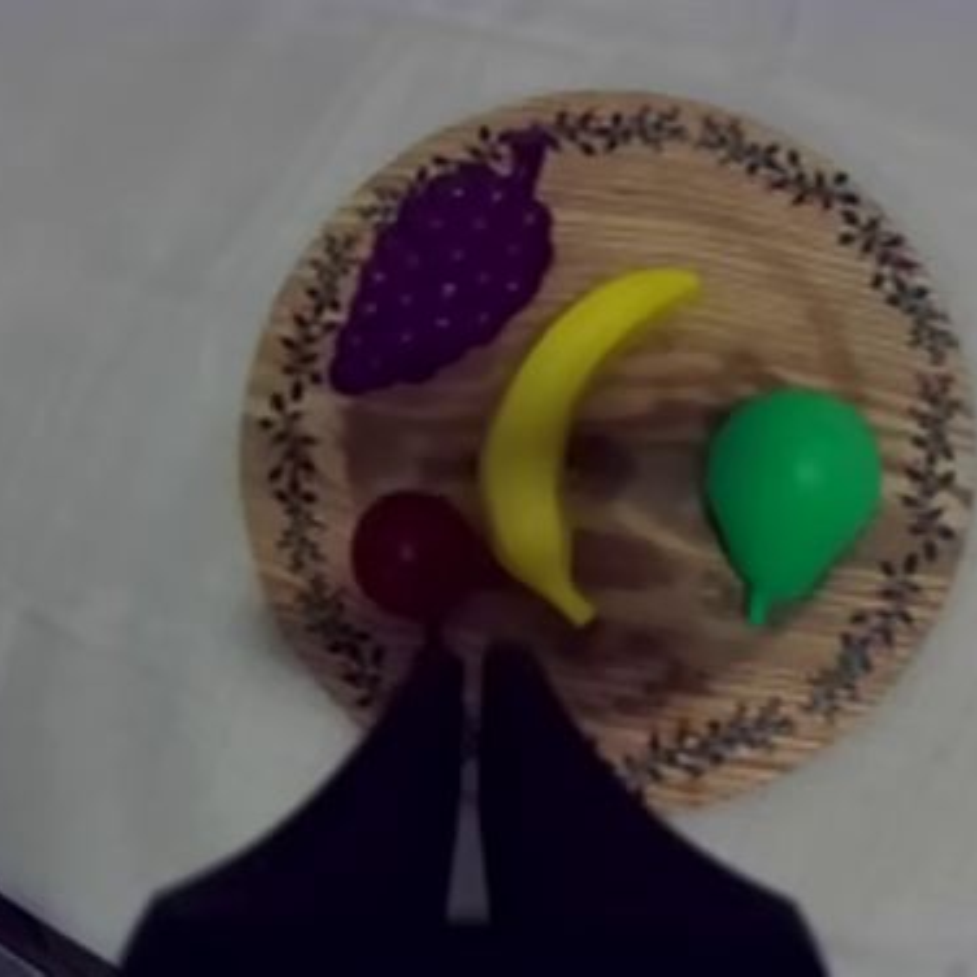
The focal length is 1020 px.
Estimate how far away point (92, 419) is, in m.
0.446
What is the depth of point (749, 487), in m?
0.357
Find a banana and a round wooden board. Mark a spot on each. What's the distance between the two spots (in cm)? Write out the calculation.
Banana: at (635, 297), depth ~ 38.9 cm
Round wooden board: at (708, 700), depth ~ 39.1 cm
Offset in the image plane ~ 16.2 cm
Depth offset = 39.1 - 38.9 = 0.2 cm
Total distance = sqrt(offset in the image plane**2 + depth offset**2) = sqrt(16.2**2 + 0.2**2) = 16.2 cm
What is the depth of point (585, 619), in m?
0.395
